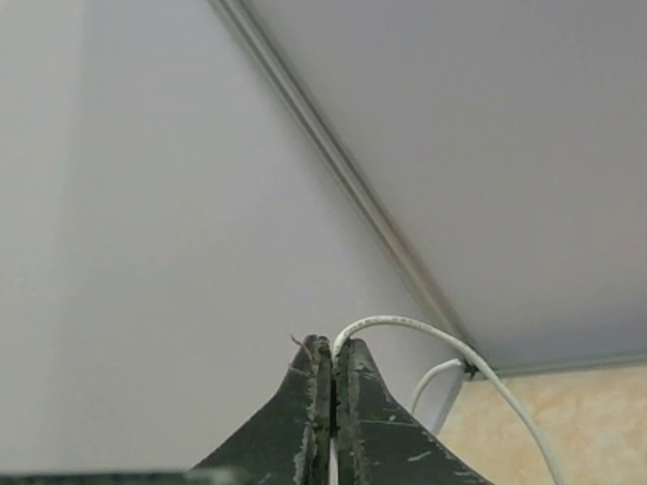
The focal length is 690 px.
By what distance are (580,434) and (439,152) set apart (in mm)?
404

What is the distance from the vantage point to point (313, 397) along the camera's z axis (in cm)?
11.1

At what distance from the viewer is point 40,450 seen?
25.89 inches

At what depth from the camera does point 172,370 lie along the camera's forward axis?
2.538ft

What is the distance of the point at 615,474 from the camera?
29.99 inches

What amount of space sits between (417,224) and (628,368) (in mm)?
352

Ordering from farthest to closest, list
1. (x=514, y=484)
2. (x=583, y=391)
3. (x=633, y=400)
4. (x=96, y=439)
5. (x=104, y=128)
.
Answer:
(x=583, y=391), (x=633, y=400), (x=104, y=128), (x=96, y=439), (x=514, y=484)

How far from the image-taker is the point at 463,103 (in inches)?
34.25

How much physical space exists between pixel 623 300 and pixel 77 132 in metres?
0.718

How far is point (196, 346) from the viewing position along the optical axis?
80.0 centimetres

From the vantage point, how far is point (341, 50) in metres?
0.918

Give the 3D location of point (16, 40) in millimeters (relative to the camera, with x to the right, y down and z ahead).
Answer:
(-322, -211, 735)

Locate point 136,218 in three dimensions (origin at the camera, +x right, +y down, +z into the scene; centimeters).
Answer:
(-21.0, -2.7, 78.6)

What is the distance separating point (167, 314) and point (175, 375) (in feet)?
0.227

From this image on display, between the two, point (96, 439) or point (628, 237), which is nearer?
point (96, 439)

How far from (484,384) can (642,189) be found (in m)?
0.379

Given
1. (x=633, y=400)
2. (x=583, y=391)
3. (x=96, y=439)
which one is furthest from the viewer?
(x=583, y=391)

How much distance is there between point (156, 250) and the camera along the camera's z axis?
0.794 m

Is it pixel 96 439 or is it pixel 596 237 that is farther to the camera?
pixel 596 237

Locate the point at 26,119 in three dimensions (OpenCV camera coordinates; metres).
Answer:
(-0.307, -0.127, 0.723)

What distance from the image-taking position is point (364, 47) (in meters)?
0.898

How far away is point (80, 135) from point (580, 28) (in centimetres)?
55.3

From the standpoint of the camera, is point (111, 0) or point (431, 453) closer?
point (431, 453)
